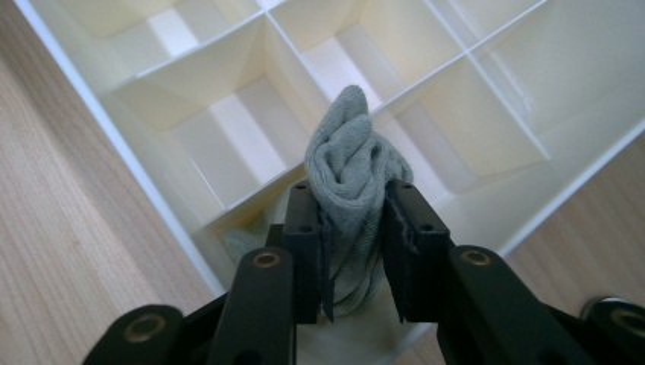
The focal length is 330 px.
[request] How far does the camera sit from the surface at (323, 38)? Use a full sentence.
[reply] The distance from the camera to the surface at (323, 38) is 17.8 cm.
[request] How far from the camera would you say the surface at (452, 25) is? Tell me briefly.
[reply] The surface at (452, 25) sits 19.7 cm from the camera.
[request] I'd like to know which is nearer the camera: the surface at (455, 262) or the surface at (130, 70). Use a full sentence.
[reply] Between the surface at (455, 262) and the surface at (130, 70), the one that comes first in depth is the surface at (455, 262).
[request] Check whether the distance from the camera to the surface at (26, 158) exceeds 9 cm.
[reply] yes
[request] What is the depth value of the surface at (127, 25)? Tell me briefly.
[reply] The surface at (127, 25) is at a depth of 16.4 cm.
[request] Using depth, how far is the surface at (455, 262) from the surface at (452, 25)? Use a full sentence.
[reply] distance from the surface at (455, 262) to the surface at (452, 25) is roughly 17.9 cm
